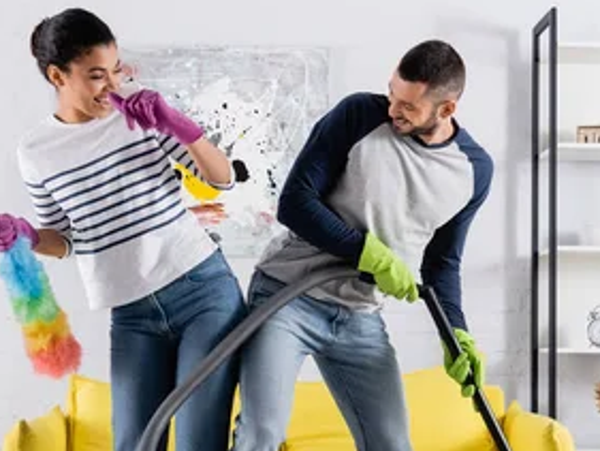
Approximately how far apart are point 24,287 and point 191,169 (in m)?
0.56

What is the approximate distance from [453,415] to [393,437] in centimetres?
154

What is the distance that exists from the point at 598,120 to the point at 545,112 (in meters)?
0.19

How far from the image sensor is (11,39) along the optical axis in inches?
189

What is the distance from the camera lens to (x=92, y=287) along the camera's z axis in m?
2.67

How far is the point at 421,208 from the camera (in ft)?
9.26

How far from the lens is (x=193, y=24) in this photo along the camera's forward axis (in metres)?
4.80

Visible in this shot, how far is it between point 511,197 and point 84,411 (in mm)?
1680

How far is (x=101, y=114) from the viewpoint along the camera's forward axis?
2.64m

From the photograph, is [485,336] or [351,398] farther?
[485,336]

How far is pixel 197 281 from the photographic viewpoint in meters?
2.65

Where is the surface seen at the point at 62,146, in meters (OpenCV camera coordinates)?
(-0.46, -0.15, 2.66)

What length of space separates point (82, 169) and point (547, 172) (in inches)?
98.9

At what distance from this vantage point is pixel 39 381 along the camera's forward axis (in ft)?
15.7

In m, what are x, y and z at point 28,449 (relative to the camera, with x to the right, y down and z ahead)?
(-0.79, 0.65, 3.95)

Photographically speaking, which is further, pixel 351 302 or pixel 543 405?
pixel 543 405

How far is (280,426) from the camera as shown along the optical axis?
8.82 ft

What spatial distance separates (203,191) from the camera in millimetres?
4713

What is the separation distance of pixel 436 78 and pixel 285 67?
2162 mm

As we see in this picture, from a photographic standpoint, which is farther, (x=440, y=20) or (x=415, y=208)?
(x=440, y=20)

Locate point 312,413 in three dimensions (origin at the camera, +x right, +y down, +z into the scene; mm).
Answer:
(41, 601, 4340)
